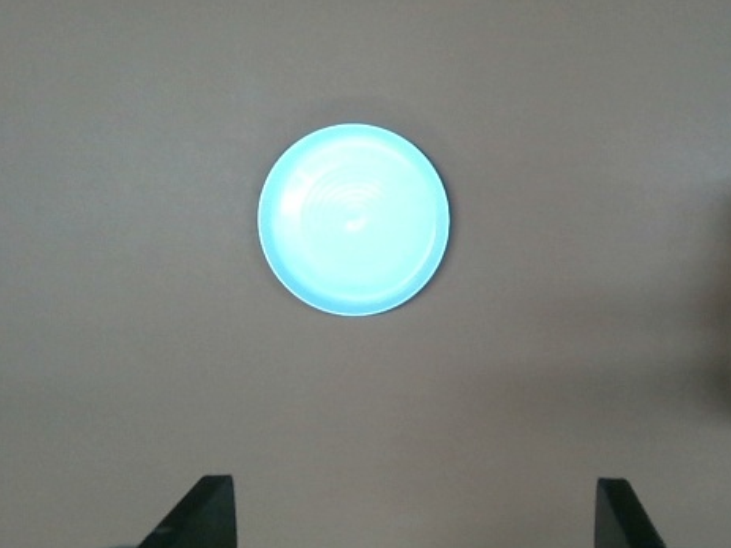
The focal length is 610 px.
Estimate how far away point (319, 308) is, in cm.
60.2
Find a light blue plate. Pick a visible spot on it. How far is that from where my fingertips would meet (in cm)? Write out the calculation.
Where the fingertips would meet: pixel (415, 512), depth ~ 16.4 cm
Light blue plate: pixel (351, 202), depth ~ 60.1 cm
Forward = object depth - fingertip depth = 60.1 - 16.4 = 43.7 cm
Right of the fingertips ~ -9.0 cm
Down from the fingertips ~ -13.9 cm
Total distance = sqrt(forward**2 + right**2 + down**2) = sqrt(43.7**2 + (-9.0)**2 + (-13.9)**2) = 46.7 cm
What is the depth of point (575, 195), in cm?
61.1
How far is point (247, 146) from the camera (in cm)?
60.5
